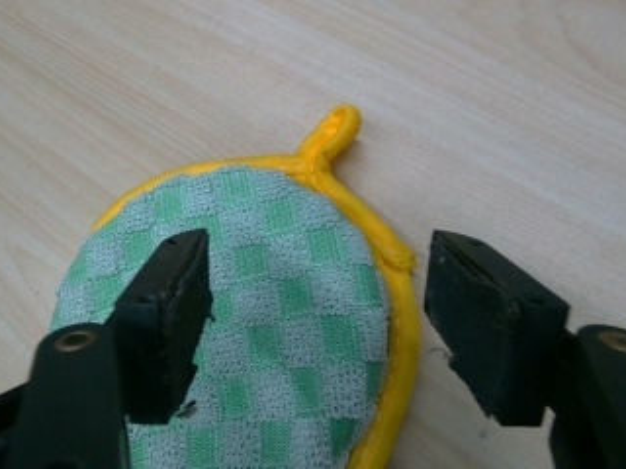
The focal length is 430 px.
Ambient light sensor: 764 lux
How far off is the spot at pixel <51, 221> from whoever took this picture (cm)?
Around 16.7 centimetres
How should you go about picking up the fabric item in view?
I should pinch it gently by its raised loop or edge and lift it slowly, since it is soft and lies flat.
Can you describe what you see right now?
I see a round green and white checkered pot holder with yellow trim and a hanging loop, lying on a light wood-grain surface between my dark gripper fingers.
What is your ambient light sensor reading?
764 lux
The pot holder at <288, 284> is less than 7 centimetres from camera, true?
No
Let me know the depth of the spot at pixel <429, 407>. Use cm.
Around 13.2 centimetres
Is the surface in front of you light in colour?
Yes, the surface is light in colour.
